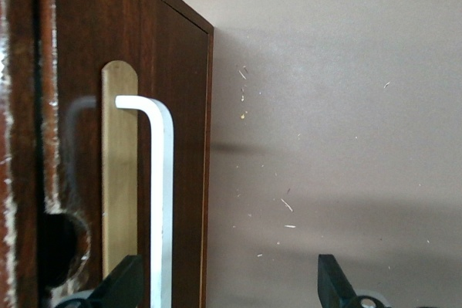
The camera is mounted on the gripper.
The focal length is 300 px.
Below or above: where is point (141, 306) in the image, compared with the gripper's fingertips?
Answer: below
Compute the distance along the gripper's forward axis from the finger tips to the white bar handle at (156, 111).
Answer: about 1.2 cm
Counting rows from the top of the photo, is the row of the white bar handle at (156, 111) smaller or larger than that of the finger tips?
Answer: smaller
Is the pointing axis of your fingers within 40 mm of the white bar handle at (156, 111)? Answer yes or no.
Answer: no
